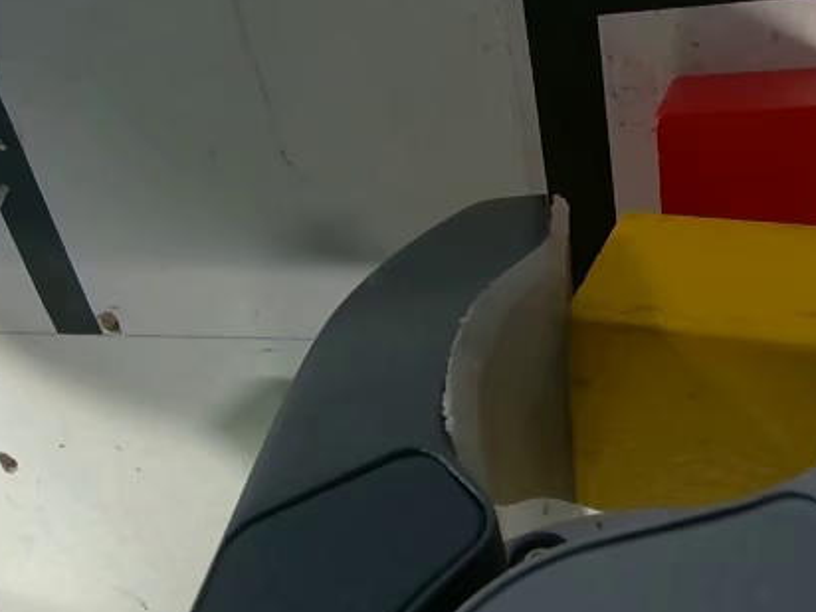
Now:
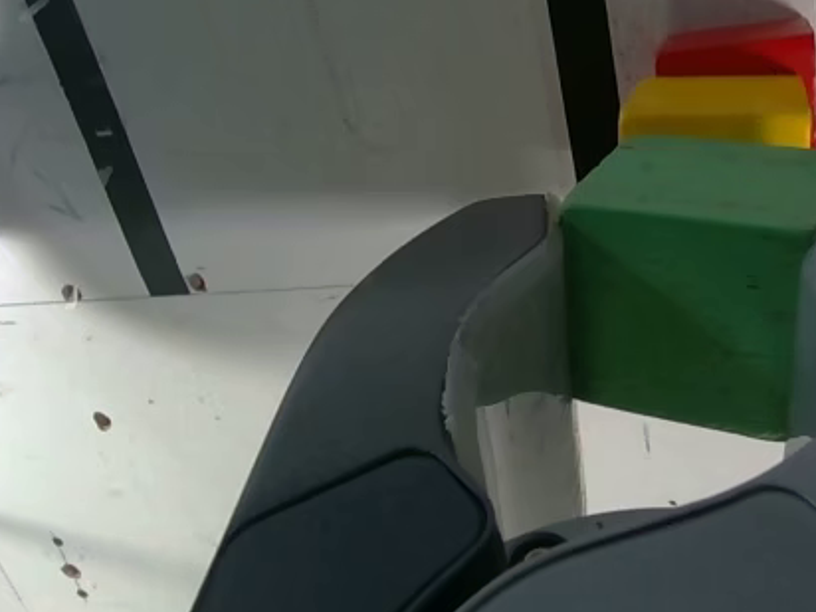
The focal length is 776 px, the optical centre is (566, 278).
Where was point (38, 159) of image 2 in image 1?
out of view
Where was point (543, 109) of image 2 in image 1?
[517, 156]
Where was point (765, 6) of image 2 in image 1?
[796, 50]
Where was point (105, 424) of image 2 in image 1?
[11, 466]
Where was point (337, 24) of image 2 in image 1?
[271, 39]
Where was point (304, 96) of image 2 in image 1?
[231, 120]
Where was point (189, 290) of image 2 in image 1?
[101, 329]
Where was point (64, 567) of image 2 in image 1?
out of view
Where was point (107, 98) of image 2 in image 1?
out of view
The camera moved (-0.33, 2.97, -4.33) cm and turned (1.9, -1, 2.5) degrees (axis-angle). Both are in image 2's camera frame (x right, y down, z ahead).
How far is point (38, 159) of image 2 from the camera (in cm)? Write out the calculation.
Match in image 1: out of view, so can't triangulate
Depth ≈ 30.5 cm
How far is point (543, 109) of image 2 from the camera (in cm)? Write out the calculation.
Match in image 1: (517, 156)
Lens distortion: small
Corrected for the turn = (517, 156) rotated by (-1.9, 1, -2.5) degrees = (526, 184)
Disparity in y = 184 - 109 = 75 px
Pixels from centre = 184 - 278 = -94 px
Depth = (focal length × move down - pixels from centre × move ahead) / disparity = (776 × 2.97 - (-94) × (-4.33)) / 75 = (2304.72 - 407.02) / 75 = 1897.7 / 75 = 25.3 cm
